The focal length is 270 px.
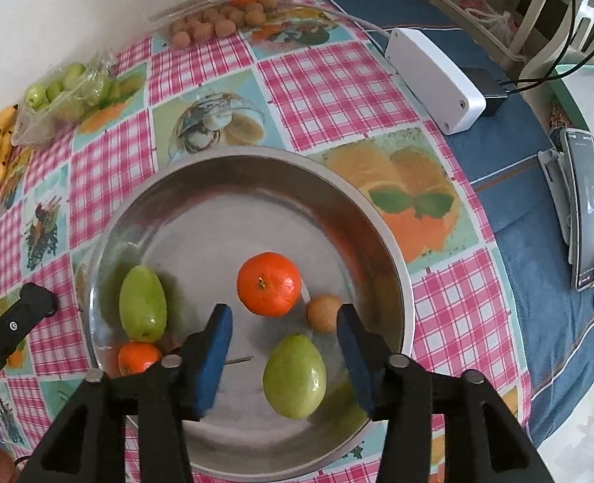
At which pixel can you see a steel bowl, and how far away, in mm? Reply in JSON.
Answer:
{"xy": [378, 221], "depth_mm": 155}

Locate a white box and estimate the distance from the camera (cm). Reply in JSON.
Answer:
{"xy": [435, 78], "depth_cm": 17.9}

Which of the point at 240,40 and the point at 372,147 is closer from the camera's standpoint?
the point at 372,147

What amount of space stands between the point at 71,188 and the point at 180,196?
168 millimetres

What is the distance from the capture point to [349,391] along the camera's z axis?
155 mm

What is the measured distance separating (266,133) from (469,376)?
215mm

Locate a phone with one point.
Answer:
(585, 213)

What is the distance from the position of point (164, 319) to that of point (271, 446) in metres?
0.118

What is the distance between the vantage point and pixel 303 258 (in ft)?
0.604

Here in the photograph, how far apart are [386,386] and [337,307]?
0.090 meters

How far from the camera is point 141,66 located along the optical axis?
256mm

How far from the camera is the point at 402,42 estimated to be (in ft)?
0.618

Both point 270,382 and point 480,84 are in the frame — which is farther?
point 480,84

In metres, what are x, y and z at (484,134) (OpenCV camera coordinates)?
(0.189, -0.106, 0.202)

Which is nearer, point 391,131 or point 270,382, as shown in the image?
point 270,382

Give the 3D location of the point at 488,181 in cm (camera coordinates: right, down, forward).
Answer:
(17.4, -5.4, 19.1)

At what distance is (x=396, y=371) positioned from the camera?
69 mm

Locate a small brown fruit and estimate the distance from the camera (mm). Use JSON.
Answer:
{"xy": [324, 313], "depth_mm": 157}

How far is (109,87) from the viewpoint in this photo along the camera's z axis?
236 millimetres

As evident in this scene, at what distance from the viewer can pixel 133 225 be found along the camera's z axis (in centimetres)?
17.7

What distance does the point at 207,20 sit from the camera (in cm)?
23.9
